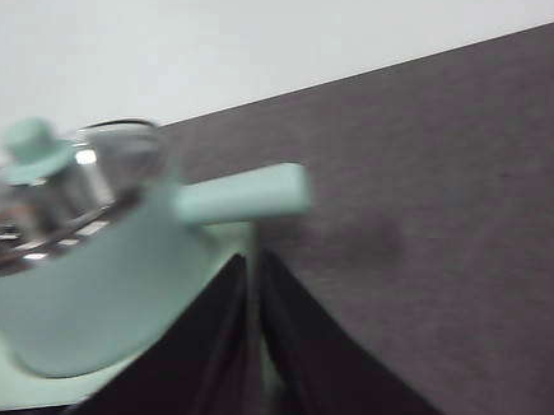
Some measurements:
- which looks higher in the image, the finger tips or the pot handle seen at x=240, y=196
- The pot handle seen at x=240, y=196.
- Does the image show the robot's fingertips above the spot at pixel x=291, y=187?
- No.
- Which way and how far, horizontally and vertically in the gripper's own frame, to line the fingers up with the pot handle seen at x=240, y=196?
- Left by 0.2 in, down by 3.5 in.
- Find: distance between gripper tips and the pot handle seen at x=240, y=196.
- 8.8 in.
